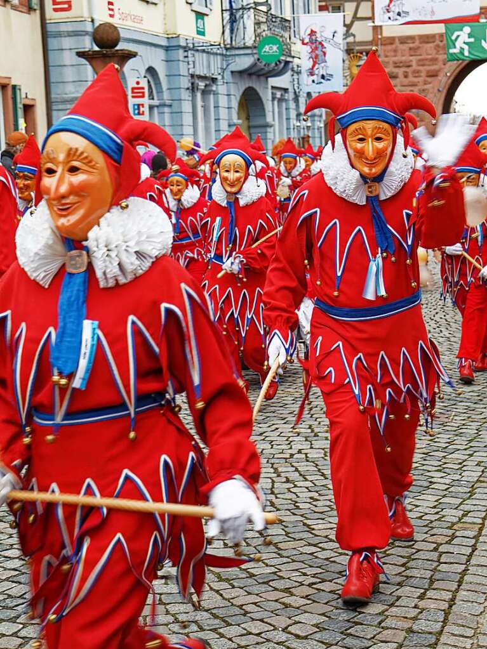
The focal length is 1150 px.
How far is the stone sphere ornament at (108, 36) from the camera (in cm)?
1043.0
